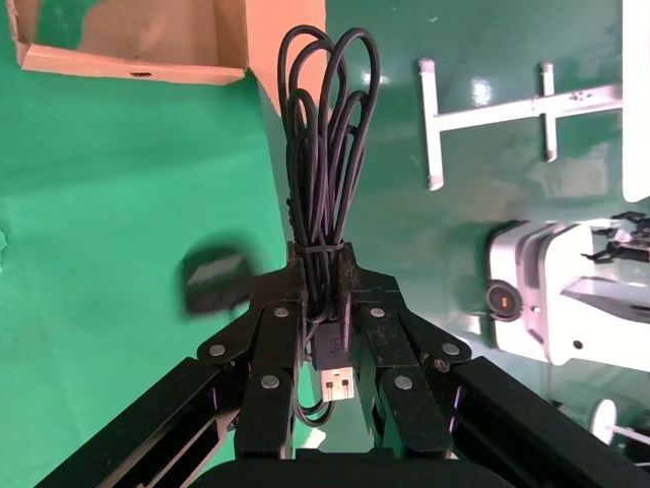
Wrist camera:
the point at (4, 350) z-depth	329 millimeters.
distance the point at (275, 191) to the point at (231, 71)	133 millimeters.
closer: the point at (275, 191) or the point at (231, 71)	The point at (231, 71).
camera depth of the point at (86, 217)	361 millimeters.
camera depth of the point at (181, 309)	417 millimeters.
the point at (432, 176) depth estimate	635 millimeters.
